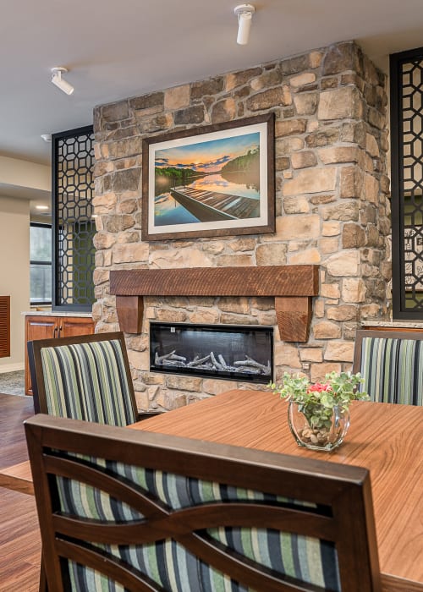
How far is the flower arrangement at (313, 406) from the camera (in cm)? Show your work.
Edge pixels: (272, 392), (366, 392)
Physical size ~ 21.8 cm
Apparent size = 366 - 272 = 94 px
Focal length ~ 550 px
Depth = focal length * physical size / apparent size = 550 * 21.8 / 94 = 127.6 cm
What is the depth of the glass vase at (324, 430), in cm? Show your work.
Edge pixels: (288, 424), (349, 424)
Physical size ~ 14.4 cm
Apparent size = 349 - 288 = 61 px
Depth = focal length * physical size / apparent size = 550 * 14.4 / 61 = 129.8 cm
